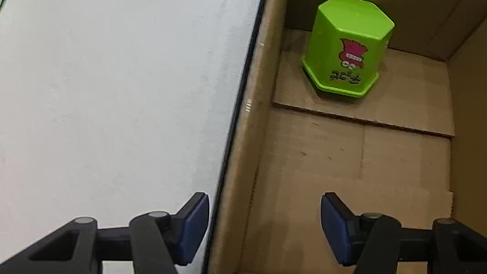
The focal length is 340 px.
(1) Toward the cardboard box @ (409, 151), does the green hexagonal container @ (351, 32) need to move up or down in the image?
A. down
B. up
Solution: A
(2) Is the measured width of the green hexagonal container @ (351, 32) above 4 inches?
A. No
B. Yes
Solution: A
